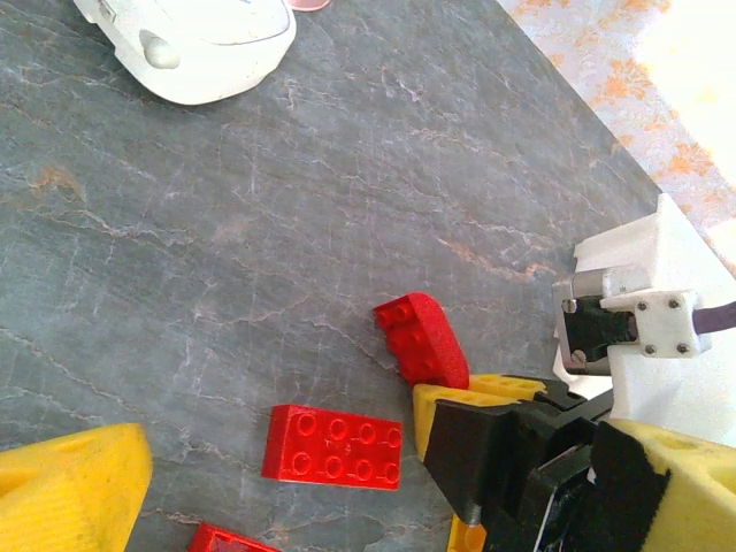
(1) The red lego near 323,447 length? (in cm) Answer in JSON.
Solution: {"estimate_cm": 6.4}
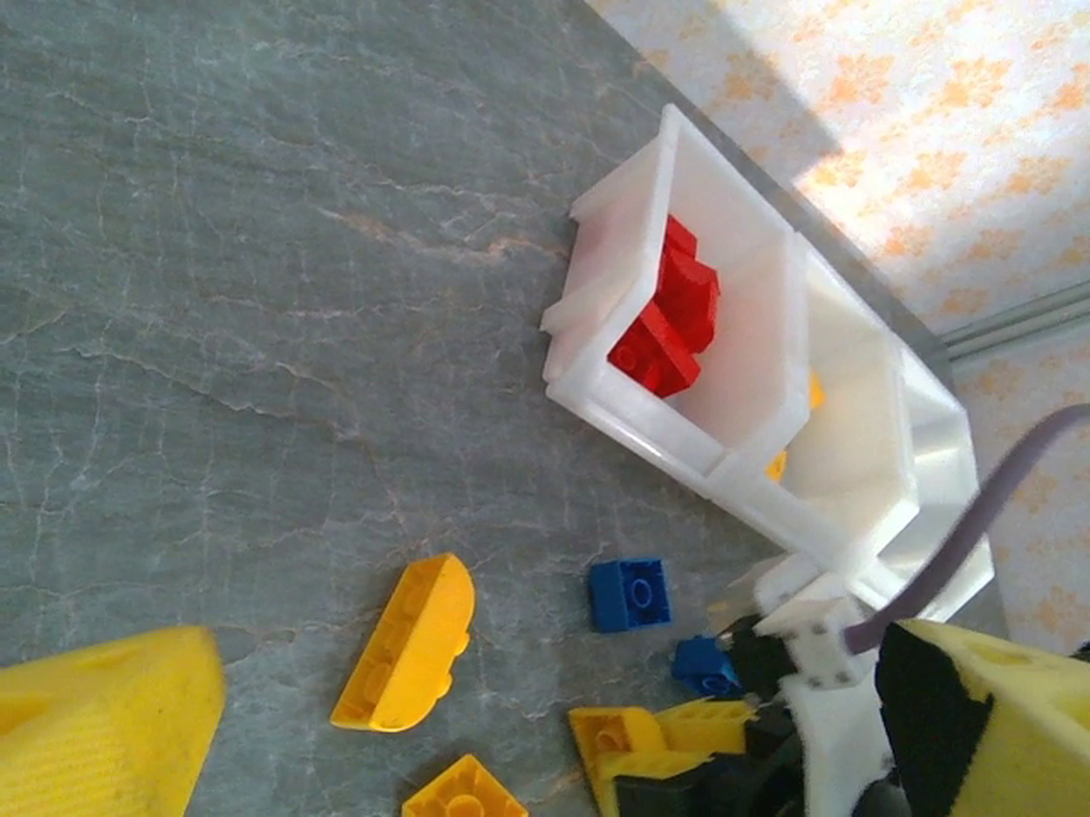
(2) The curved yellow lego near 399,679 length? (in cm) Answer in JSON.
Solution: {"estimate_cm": 6.1}
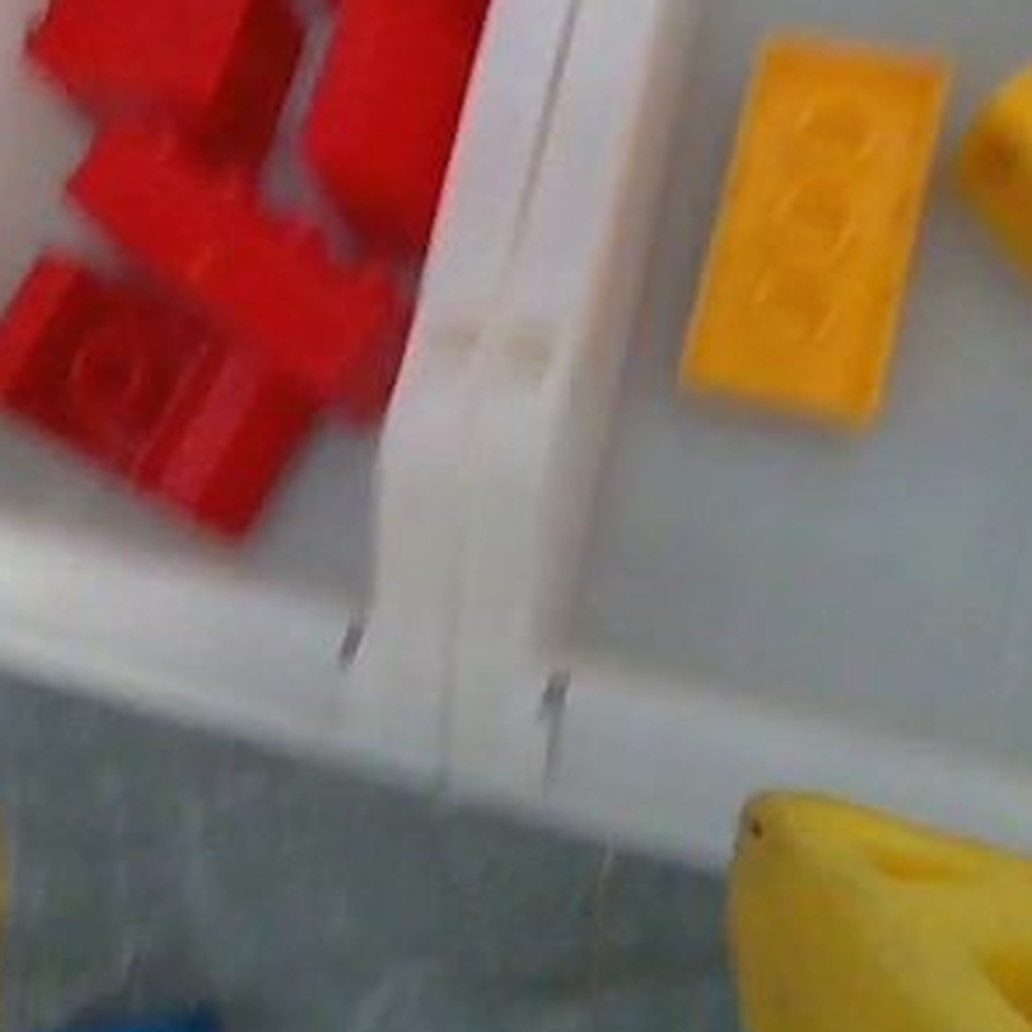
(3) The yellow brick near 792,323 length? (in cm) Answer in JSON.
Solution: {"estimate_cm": 6.5}
